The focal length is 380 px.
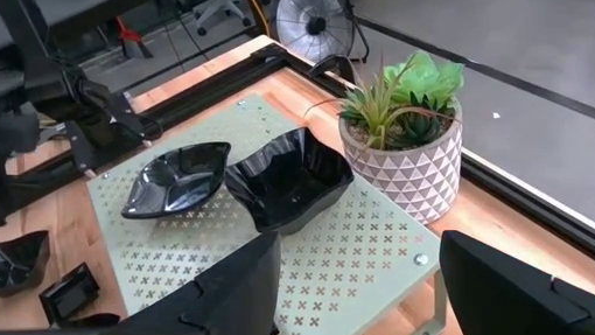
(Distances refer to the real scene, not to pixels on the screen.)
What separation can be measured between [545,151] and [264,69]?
4.369 ft

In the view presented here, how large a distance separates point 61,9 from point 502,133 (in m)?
1.65

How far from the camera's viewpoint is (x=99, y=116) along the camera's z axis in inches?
25.95

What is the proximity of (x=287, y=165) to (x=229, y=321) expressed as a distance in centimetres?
27.7

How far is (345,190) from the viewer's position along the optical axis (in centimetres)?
30.0

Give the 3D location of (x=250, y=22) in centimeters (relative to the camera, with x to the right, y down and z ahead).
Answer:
(-37.0, -115.5, 310.4)

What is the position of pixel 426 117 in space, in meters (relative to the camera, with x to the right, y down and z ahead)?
(0.123, -0.048, 0.353)

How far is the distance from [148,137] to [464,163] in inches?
21.16

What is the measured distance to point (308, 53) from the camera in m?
2.12

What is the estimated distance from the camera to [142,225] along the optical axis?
1.169ft

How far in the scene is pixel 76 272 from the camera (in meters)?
0.51

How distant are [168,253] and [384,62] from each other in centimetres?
220.4

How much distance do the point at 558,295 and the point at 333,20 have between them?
2.26m

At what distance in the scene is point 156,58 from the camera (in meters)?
3.13

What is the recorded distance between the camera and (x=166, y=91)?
83.7 cm

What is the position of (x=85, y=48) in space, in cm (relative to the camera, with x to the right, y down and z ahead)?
(-179.3, -100.9, 339.9)

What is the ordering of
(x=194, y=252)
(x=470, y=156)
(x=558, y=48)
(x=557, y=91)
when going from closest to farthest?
(x=194, y=252), (x=470, y=156), (x=557, y=91), (x=558, y=48)

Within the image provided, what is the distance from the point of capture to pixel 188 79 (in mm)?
846

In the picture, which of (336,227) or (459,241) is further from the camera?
(336,227)

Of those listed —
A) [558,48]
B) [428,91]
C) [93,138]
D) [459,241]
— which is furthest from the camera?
[558,48]

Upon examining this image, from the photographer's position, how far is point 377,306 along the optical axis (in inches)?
9.63

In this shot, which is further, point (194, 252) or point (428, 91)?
point (428, 91)

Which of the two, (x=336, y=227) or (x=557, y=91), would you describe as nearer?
(x=336, y=227)
